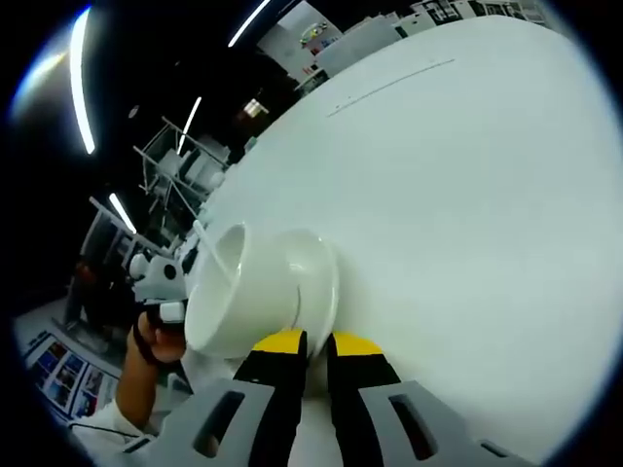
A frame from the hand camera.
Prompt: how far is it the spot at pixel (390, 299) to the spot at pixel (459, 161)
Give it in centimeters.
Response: Roughly 11.6 centimeters.

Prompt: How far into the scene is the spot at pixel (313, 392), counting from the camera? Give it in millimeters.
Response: It's 110 millimeters away.

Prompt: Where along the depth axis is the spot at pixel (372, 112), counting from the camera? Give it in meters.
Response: Depth: 0.266 meters.

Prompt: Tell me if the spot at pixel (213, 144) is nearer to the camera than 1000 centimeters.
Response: yes

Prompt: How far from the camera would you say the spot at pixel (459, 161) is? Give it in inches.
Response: 4.8 inches from the camera.

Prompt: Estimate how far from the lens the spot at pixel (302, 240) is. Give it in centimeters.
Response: Its depth is about 16.9 centimeters.

